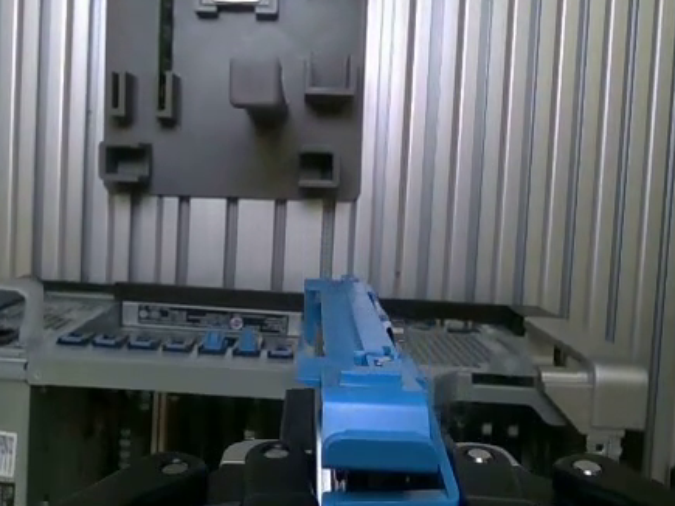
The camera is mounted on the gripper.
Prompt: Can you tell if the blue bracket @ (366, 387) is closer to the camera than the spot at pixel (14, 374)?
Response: Yes

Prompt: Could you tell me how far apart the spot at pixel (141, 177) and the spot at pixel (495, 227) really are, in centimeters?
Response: 28.4 cm

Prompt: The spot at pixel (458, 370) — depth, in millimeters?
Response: 362 mm

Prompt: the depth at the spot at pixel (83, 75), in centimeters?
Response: 47.5 cm

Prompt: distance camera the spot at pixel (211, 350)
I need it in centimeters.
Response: 35.3 cm

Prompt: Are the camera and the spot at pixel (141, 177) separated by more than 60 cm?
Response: No

